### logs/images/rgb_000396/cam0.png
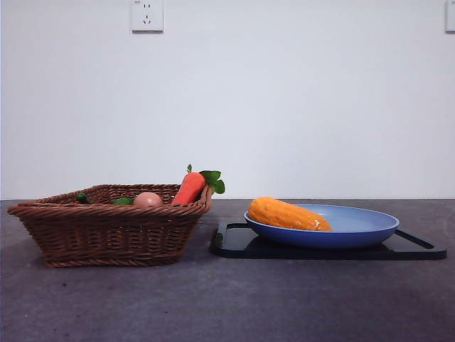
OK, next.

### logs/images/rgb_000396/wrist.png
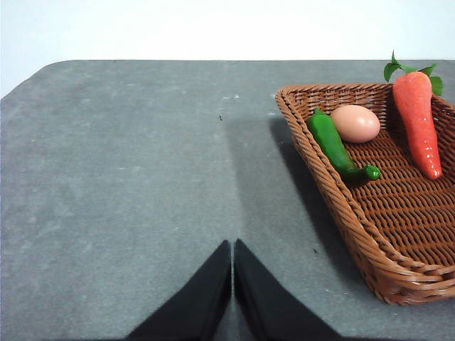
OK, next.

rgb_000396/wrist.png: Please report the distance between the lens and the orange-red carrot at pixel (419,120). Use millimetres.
356 mm

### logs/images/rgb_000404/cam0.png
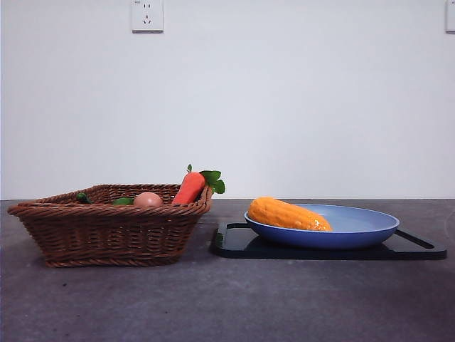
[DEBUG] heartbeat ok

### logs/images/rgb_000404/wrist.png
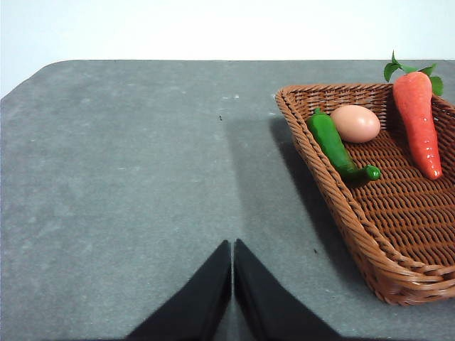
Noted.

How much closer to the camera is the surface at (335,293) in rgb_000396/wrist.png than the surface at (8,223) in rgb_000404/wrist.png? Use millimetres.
46 mm

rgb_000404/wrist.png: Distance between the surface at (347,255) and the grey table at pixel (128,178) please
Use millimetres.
225 mm

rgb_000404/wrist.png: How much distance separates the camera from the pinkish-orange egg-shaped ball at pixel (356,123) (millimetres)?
366 mm

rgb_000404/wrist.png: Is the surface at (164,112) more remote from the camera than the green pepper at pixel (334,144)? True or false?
True

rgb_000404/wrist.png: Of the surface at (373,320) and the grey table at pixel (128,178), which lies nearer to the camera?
The surface at (373,320)

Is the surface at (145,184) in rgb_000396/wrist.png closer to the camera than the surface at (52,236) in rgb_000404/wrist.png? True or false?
False

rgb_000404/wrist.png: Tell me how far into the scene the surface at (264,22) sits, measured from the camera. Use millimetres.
668 mm

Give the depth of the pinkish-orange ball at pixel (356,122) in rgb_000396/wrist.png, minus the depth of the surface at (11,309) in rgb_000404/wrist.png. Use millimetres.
149 mm

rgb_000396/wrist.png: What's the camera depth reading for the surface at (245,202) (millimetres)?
316 mm

